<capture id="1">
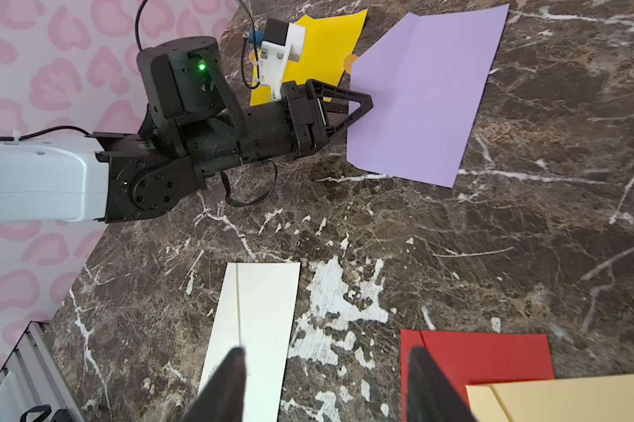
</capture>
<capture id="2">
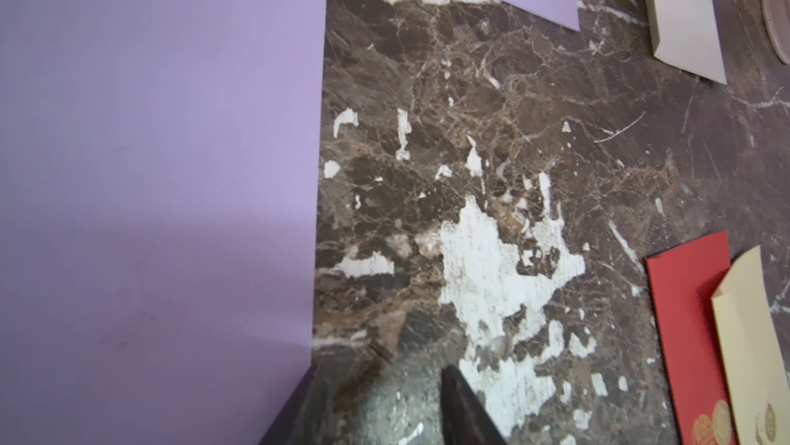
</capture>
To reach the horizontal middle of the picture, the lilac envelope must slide right.
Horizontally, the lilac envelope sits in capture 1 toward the right.
